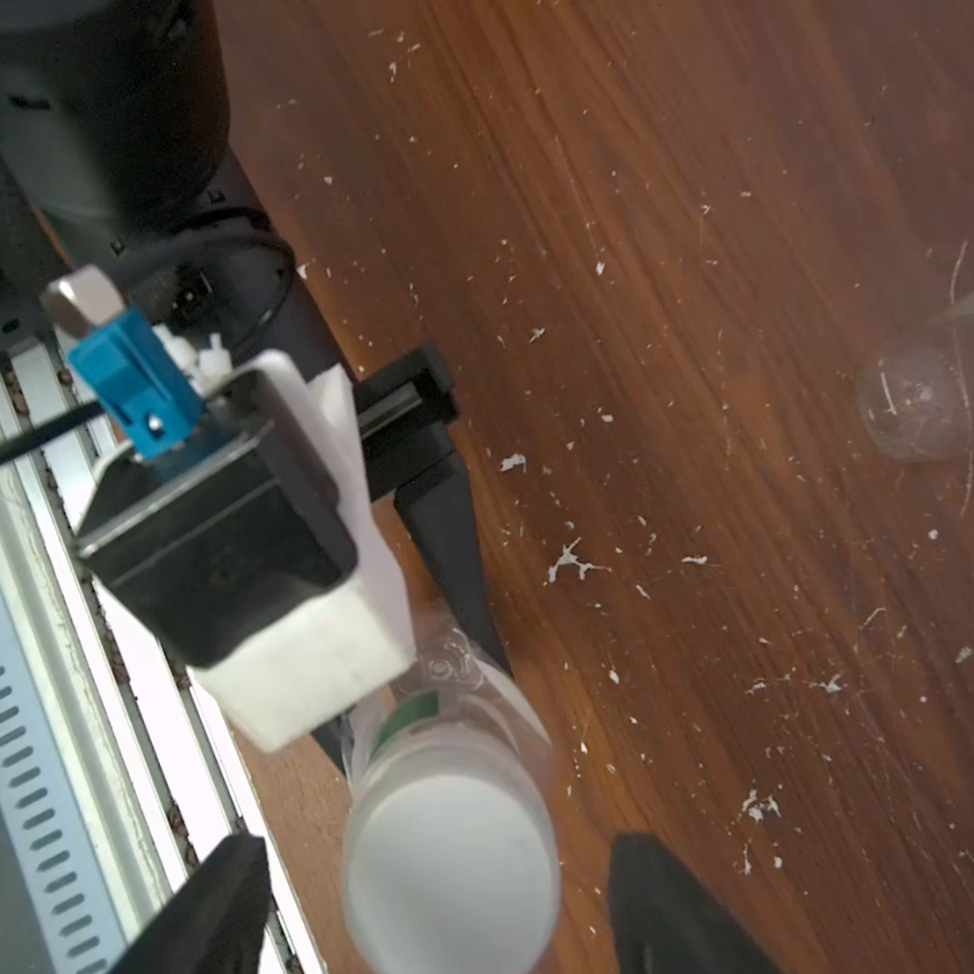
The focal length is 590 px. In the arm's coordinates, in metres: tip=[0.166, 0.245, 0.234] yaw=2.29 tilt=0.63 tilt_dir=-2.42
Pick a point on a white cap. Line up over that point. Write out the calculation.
White cap: pixel (454, 903)
Going straight down, the gripper lands at: (417, 856)
Error right in the image ≈ 0.006 m
Error up in the image ≈ -0.008 m
Image right, in the arm's axes = (cos(yaw), sin(yaw)) = (cos(2.29), sin(2.29)) = (-0.659, 0.752)
Image up, in the arm's axes = (-sin(yaw), cos(yaw)) = (-0.752, -0.659)
Move = error right * image right + error up * image up = 0.006 * (-0.659, 0.752) + (-0.008) * (-0.752, -0.659) = (0.002, 0.010) m
New position = tip + move = (0.166, 0.245) + (0.002, 0.010) = (0.168, 0.255) m
Length of the move = sqrt(0.002^2 + 0.010^2) = 0.010 m
Lined up to begin with (within 0.02 m)? 0.010 < 0.02, so yes
